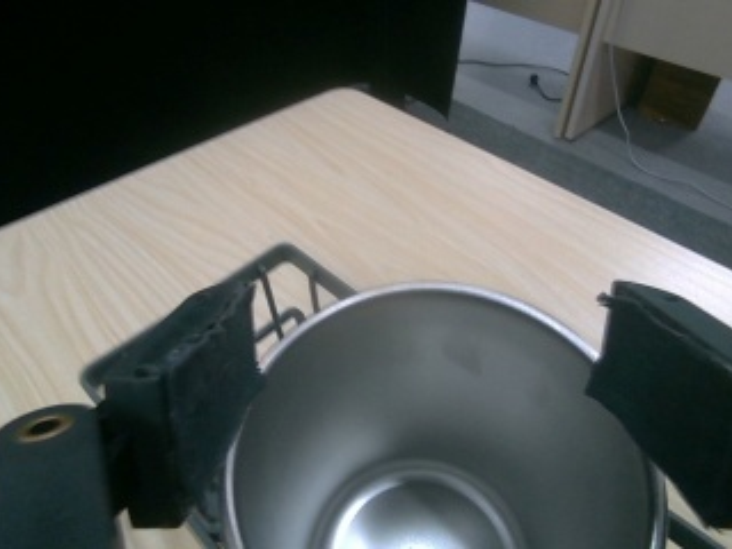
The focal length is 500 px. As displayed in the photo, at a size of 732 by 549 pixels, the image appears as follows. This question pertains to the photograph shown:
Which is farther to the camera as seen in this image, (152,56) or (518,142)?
(518,142)

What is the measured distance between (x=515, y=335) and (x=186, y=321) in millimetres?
75

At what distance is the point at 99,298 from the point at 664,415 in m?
0.340

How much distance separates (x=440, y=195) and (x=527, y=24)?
2.457 m

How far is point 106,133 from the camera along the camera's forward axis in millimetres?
800

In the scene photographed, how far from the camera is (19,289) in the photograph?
0.344m

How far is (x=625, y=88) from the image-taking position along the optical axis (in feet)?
5.484

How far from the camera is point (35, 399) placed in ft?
0.927

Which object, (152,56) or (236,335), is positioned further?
(152,56)

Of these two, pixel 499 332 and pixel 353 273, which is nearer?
pixel 499 332

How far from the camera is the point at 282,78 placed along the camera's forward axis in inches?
39.24

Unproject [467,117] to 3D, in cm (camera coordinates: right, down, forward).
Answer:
(37.7, -57.7, 181.6)

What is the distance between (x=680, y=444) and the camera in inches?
2.96

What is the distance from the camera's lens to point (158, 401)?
65 mm

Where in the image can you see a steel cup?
(438,422)

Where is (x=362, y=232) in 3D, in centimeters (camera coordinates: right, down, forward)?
(-0.2, -3.2, 37.5)

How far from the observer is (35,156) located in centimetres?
74.9

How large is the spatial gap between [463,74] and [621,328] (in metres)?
2.192
